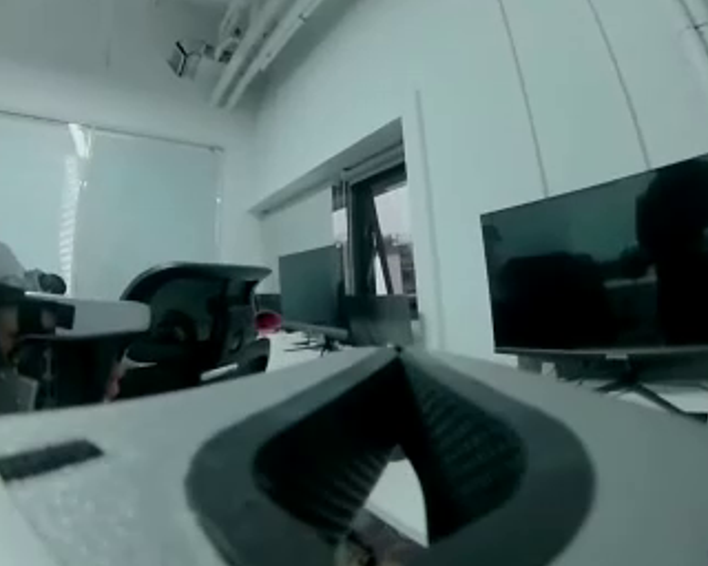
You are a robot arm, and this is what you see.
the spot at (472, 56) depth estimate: 1004 millimeters
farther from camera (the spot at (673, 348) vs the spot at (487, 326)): The spot at (487, 326)
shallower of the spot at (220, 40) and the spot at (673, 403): The spot at (673, 403)
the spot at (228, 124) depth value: 2903 millimeters
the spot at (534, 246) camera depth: 702 millimeters
